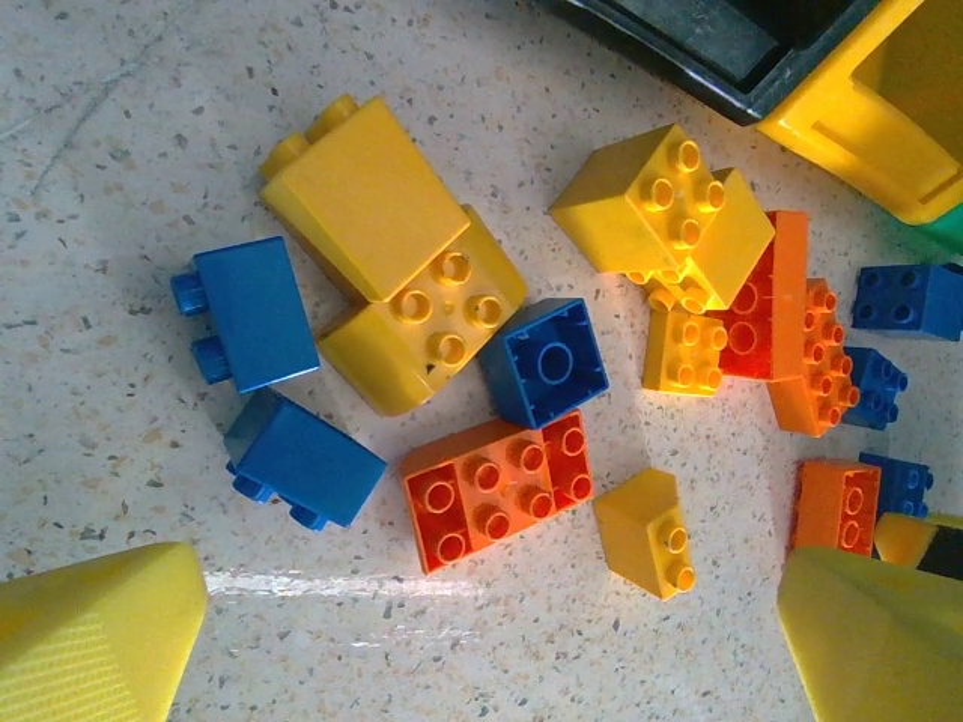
Prompt: If you stood in front of the camera looking at it, would the blue lego at 243,285 be on your left?
A. yes
B. no
Response: B

Prompt: To keep a tool well away from the blue brick at 543,369, on which side of the blue lego at 243,285 should it wait, left or right in the image?
A. right
B. left
Response: B

Prompt: If the robot collected items in top-down order as shown in the photo, which of the yellow lego at 643,533 or the blue lego at 243,285 would be collected earlier?
A. the blue lego
B. the yellow lego
Response: A

Prompt: Towing the yellow lego at 643,533 and the blue lego at 243,285 away from the lens together, is the yellow lego at 643,533 the trailing one?
A. yes
B. no
Response: B

